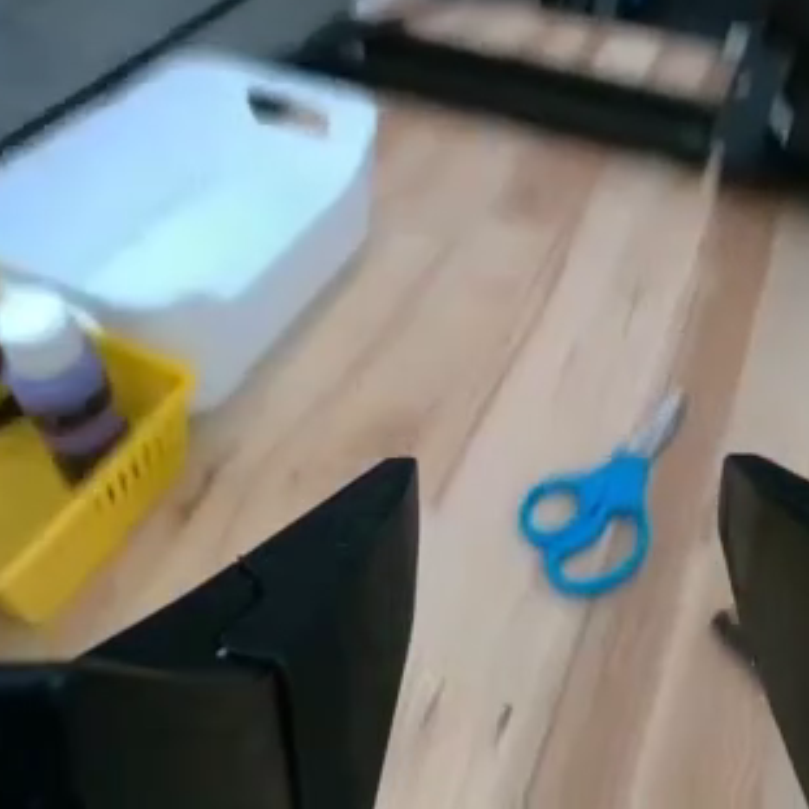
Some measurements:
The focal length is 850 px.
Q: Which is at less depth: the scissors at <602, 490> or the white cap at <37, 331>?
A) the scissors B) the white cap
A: B)
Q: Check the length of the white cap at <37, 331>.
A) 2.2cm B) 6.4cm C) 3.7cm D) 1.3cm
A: C)
